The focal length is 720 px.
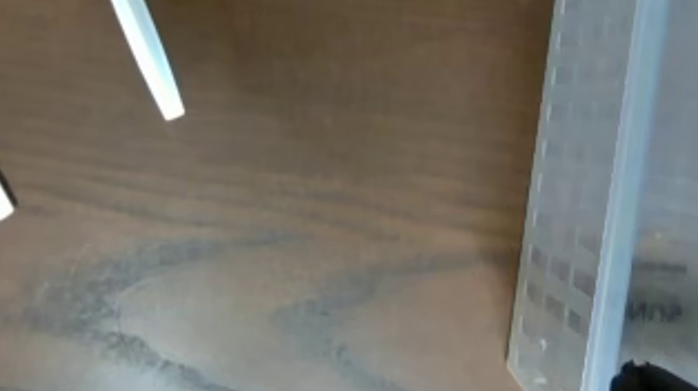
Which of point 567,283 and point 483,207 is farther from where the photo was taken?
point 483,207

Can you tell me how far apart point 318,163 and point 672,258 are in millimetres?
146

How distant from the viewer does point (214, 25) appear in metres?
0.27

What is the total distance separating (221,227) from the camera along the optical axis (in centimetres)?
27.8

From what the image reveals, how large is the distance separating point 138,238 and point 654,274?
20.4 centimetres

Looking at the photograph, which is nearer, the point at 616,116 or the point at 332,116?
the point at 616,116

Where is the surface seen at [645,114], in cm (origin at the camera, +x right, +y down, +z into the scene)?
(8.0, -2.3, 20.7)

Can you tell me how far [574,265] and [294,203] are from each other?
10.2 centimetres

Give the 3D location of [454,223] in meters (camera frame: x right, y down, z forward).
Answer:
(0.040, 0.010, 0.292)

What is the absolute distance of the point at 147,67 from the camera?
26.6cm

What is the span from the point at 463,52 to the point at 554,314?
10.2 centimetres

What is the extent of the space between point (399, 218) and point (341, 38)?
0.241 ft

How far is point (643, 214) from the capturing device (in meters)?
0.30

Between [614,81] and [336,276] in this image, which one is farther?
[336,276]

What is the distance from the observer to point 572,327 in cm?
23.8

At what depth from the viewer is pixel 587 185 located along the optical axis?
238mm

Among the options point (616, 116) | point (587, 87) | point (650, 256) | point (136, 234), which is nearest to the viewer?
point (616, 116)

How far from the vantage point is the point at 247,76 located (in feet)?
0.89

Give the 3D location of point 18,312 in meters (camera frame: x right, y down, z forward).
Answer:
(-0.128, 0.045, 0.270)

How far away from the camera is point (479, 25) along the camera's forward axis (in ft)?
0.93

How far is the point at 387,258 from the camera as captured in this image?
28.9 centimetres

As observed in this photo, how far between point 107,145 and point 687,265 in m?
0.23

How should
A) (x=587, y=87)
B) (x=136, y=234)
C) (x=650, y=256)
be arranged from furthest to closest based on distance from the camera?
1. (x=650, y=256)
2. (x=136, y=234)
3. (x=587, y=87)
